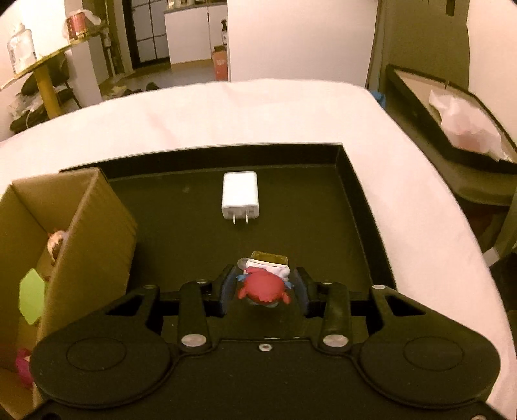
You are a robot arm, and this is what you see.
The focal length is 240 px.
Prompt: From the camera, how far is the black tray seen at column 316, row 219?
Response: approx. 9.4 in

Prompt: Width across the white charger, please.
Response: approx. 1.4 in

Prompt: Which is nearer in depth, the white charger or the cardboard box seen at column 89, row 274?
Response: the cardboard box

